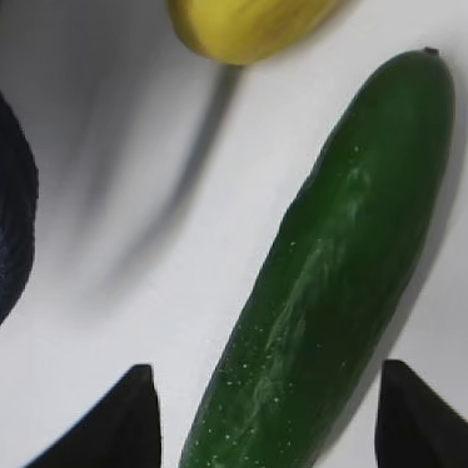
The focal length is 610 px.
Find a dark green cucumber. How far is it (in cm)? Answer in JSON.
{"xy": [343, 258], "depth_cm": 18.2}
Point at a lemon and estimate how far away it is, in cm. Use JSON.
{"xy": [232, 30], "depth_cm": 17.9}
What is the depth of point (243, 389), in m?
0.199
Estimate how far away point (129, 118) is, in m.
0.239
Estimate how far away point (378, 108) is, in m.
0.177
